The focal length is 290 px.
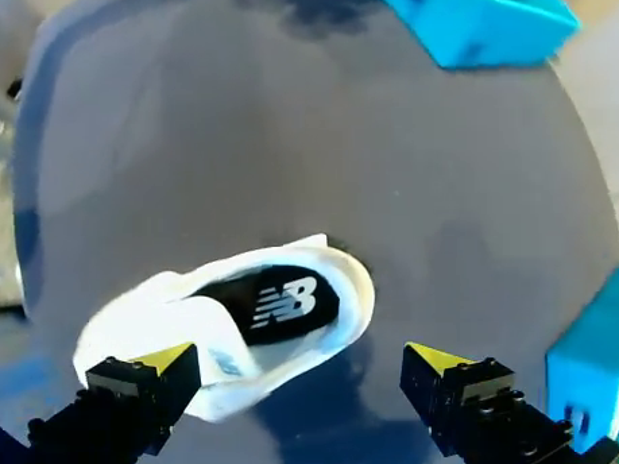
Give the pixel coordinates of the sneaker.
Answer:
(177, 324)

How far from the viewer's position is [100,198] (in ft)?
0.847

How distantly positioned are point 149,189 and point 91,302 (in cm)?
14.7

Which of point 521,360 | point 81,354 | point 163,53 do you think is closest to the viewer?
point 81,354

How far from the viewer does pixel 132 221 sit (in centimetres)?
25.8

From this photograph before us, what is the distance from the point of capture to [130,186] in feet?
0.860

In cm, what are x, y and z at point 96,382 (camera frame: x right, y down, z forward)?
(-6.4, 4.5, 5.9)

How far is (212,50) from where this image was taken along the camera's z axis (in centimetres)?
29.0

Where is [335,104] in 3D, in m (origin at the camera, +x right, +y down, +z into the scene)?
(0.028, -0.139, 0.286)

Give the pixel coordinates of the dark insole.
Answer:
[281,304]

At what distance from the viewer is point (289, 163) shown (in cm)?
27.4

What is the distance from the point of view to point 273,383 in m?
0.162

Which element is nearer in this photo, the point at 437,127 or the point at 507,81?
the point at 437,127

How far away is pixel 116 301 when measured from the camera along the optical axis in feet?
0.782

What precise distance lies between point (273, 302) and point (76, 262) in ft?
0.804

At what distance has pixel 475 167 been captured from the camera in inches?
11.31

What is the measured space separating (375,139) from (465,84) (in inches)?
6.98

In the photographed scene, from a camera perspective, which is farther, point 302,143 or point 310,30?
point 310,30

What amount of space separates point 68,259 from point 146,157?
158 millimetres
